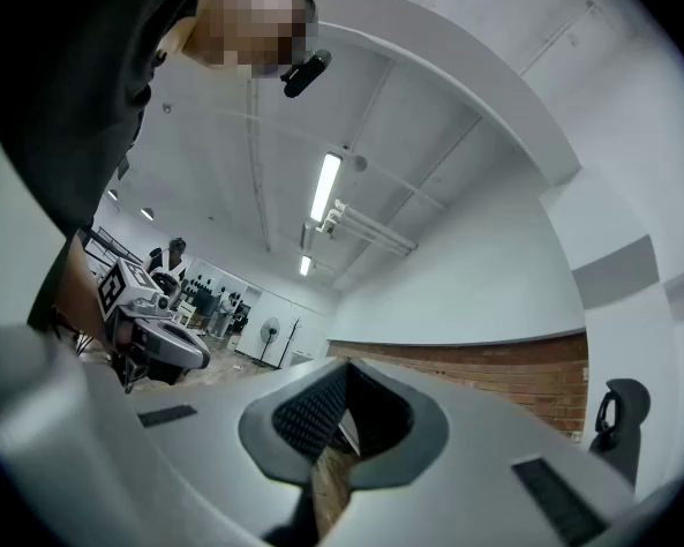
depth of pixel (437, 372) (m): 1.25
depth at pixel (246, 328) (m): 4.61
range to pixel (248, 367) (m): 3.46
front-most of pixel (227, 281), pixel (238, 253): pixel (238, 253)
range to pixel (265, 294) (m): 5.10
